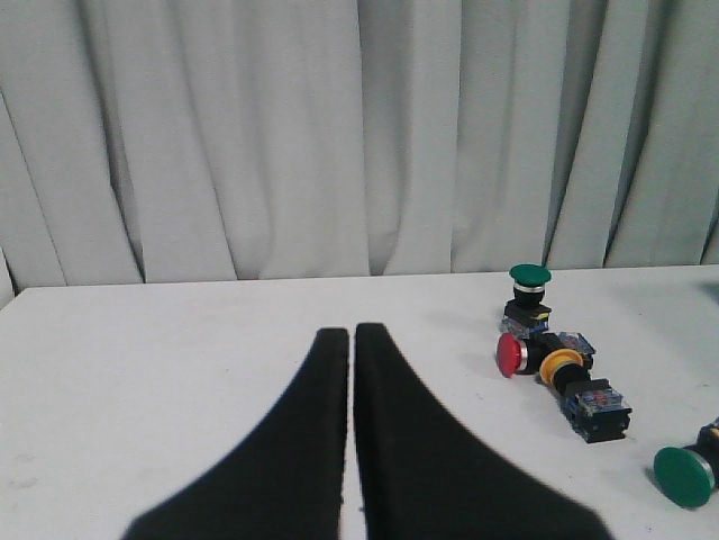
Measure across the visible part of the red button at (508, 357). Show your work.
True span ≈ 3.9 cm
Edge pixels: (508, 333), (508, 377)
Span in the image = 377 − 333 = 44 px
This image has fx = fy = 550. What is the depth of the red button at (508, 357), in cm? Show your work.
Distance = focal length × true span / span in the image = 550 × 3.9 / 44 = 48.8 cm
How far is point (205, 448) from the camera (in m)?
0.44
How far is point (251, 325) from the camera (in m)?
0.61
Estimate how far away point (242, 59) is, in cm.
59.6
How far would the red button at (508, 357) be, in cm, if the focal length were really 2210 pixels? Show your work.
Distance = focal length × true span / span in the image = 2210 × 3.9 / 44 = 195.9 cm
